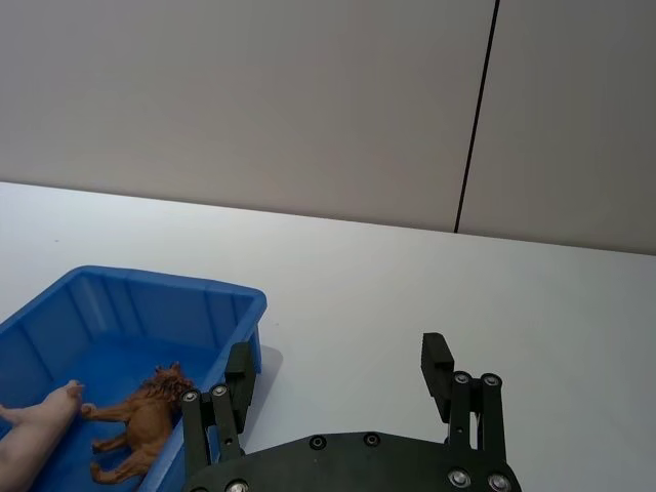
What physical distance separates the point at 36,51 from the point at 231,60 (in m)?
0.263

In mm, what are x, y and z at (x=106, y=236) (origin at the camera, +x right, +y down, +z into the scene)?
(-282, -13, 514)

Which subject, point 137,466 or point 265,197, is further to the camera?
point 265,197

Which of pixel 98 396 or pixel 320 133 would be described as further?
pixel 320 133

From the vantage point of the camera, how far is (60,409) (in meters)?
0.275

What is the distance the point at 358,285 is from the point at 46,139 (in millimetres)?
508

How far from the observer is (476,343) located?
0.364 metres

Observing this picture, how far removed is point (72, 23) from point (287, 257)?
383 mm

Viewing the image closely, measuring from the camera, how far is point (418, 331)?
0.378 metres

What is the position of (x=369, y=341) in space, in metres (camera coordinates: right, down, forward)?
(0.039, 0.087, 0.368)

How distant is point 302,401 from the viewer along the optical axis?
0.316 meters

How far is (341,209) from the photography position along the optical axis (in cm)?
55.4

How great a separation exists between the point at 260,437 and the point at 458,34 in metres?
0.416

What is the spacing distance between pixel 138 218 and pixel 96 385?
281 mm

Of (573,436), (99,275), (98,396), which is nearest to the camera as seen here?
(573,436)

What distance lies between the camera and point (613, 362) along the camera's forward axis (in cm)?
34.1

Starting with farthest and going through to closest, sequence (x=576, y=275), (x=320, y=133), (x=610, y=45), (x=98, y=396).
(x=320, y=133)
(x=576, y=275)
(x=610, y=45)
(x=98, y=396)

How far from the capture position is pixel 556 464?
273 mm

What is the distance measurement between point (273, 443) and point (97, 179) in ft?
1.655

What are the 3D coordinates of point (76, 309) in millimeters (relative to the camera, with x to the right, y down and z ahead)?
(-211, 53, 337)

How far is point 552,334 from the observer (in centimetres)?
37.0

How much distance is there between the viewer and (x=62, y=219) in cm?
54.4

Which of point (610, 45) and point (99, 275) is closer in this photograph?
point (99, 275)
